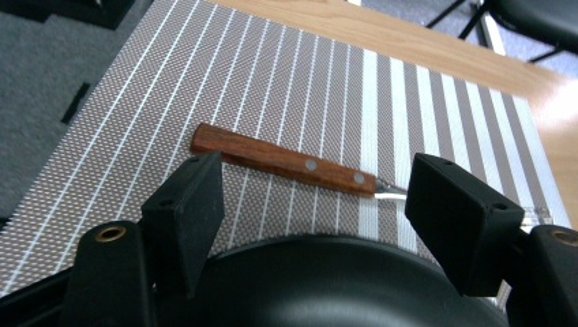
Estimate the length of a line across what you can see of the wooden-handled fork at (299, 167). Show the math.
Real size ≈ 1.4 cm
Edges: (296, 179), (303, 153)
Apparent size = √((303 - 296)² + (179 - 153)²) = 27 px
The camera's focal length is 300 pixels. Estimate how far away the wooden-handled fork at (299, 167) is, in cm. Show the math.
Distance from the camera = focal length · real size / apparent size = 300 · 1.4 / 27 = 15.6 cm
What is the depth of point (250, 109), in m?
0.177
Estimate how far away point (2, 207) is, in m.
0.644
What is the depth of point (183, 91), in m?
0.172
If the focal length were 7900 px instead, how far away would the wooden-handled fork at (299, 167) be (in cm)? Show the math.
Distance from the camera = focal length · real size / apparent size = 7900 · 1.4 / 27 = 409.6 cm
